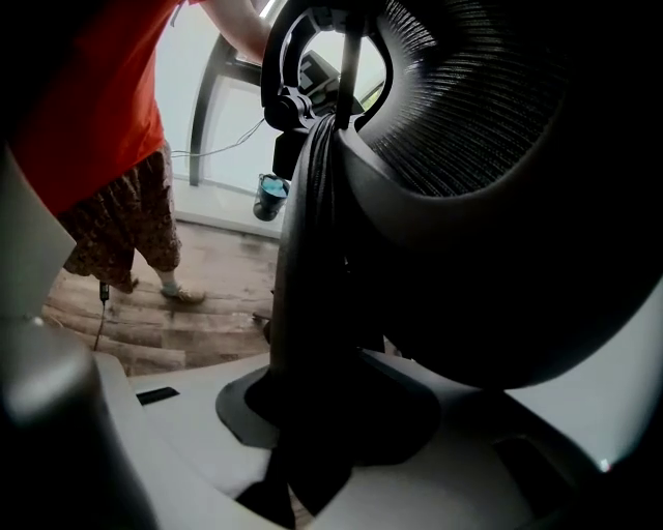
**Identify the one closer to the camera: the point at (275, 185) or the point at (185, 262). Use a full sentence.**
In the depth comparison of the point at (275, 185) and the point at (185, 262), the closer one is the point at (185, 262).

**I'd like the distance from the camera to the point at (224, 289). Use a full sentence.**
The camera is separated from the point at (224, 289) by 82.3 cm.

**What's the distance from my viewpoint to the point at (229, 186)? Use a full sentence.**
The point at (229, 186) appears at a camera distance of 101.2 cm.

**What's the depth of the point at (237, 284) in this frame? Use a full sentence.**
From where the picture was taken, the point at (237, 284) is about 88.7 cm away.

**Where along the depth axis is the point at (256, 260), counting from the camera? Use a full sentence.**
Judging by eye, the point at (256, 260) is 103.4 cm from the camera.

